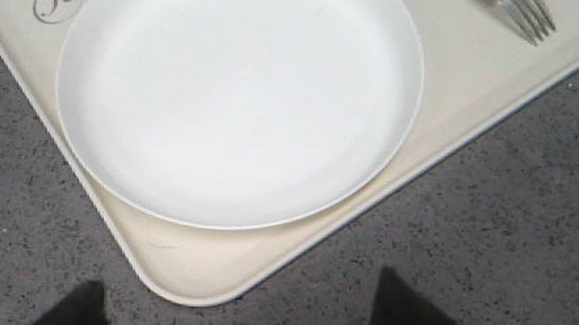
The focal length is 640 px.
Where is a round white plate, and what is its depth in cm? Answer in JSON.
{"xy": [239, 79], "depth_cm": 33.7}
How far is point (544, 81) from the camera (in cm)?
32.1
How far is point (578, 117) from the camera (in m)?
0.314
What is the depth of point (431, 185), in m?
0.303
